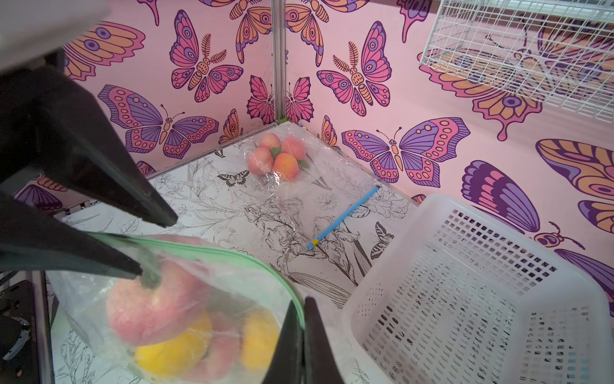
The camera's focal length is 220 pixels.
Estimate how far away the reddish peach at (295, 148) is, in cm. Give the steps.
True size ≈ 6.9 cm
Edge pixels: (283, 142), (305, 153)
Apparent size = √((305 - 283)² + (153 - 142)²) = 25 px
Distance from the camera = focal length × true size / apparent size = 220 × 6.9 / 25 = 60.7 cm
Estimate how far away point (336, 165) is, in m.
0.65
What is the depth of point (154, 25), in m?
0.49
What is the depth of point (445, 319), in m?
0.38
